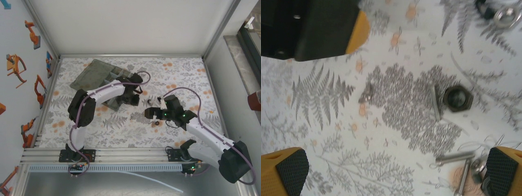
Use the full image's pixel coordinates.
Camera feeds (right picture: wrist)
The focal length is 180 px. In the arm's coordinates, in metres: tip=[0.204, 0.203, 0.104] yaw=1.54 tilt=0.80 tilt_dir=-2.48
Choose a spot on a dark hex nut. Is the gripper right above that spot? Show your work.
Dark hex nut: at (458, 98)
Spot straight below the gripper: (453, 136)
Error right in the picture ≈ 0.006 m
Error up in the picture ≈ 0.036 m
Picture right, in the arm's axes = (cos(yaw), sin(yaw)) = (cos(1.54), sin(1.54)) = (0.031, 1.000)
Picture up, in the arm's axes = (-sin(yaw), cos(yaw)) = (-1.000, 0.031)
Move = error right · picture right + error up · picture up = 0.006 · (0.031, 1.000) + 0.036 · (-1.000, 0.031) = (-0.036, 0.007) m
New position = tip + move = (0.204, 0.203) + (-0.036, 0.007) = (0.168, 0.210) m
Distance to move = √((-0.036)² + 0.007²) = 0.037 m
Lined up (within 0.02 m)? 0.037 ≥ 0.02, so no
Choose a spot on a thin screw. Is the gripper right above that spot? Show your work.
Thin screw: at (434, 102)
Spot straight below the gripper: (453, 136)
Error right in the picture ≈ -0.015 m
Error up in the picture ≈ 0.033 m
Picture right, in the arm's axes = (cos(yaw), sin(yaw)) = (cos(1.54), sin(1.54)) = (0.031, 1.000)
Picture up, in the arm's axes = (-sin(yaw), cos(yaw)) = (-1.000, 0.031)
Move = error right · picture right + error up · picture up = -0.015 · (0.031, 1.000) + 0.033 · (-1.000, 0.031) = (-0.033, -0.014) m
New position = tip + move = (0.204, 0.203) + (-0.033, -0.014) = (0.171, 0.189) m
Distance to move = √((-0.033)² + (-0.014)²) = 0.036 m
Lined up (within 0.02 m)? 0.036 ≥ 0.02, so no
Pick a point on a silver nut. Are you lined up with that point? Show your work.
Silver nut: at (507, 16)
Spot straight below the gripper: (453, 136)
Error right in the picture ≈ 0.052 m
Error up in the picture ≈ 0.102 m
Picture right, in the arm's axes = (cos(yaw), sin(yaw)) = (cos(1.54), sin(1.54)) = (0.031, 1.000)
Picture up, in the arm's axes = (-sin(yaw), cos(yaw)) = (-1.000, 0.031)
Move = error right · picture right + error up · picture up = 0.052 · (0.031, 1.000) + 0.102 · (-1.000, 0.031) = (-0.100, 0.055) m
New position = tip + move = (0.204, 0.203) + (-0.100, 0.055) = (0.104, 0.258) m
Distance to move = √((-0.100)² + 0.055²) = 0.114 m
Lined up (within 0.02 m)? 0.114 ≥ 0.02, so no
